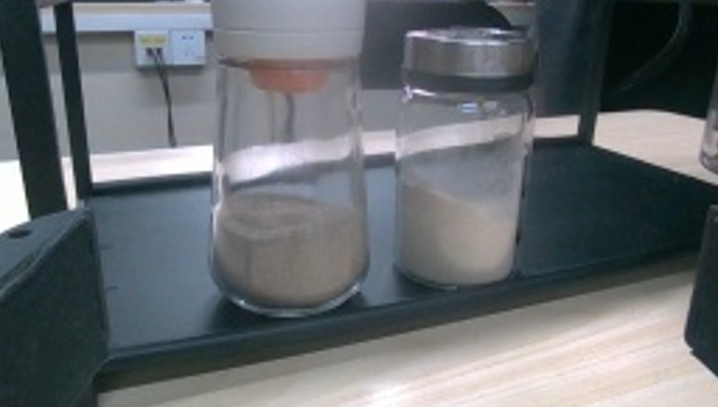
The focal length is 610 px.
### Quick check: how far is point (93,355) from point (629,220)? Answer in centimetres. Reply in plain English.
The distance separating point (93,355) and point (629,220) is roughly 41.2 cm.

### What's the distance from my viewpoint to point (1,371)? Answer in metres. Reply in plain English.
Point (1,371) appears at a camera distance of 0.066 m.

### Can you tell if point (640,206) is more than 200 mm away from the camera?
yes

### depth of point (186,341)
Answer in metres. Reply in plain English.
Point (186,341) is at a depth of 0.261 m.

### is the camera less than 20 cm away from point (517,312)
no

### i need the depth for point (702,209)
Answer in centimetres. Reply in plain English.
The camera sees point (702,209) at a depth of 45.9 cm.

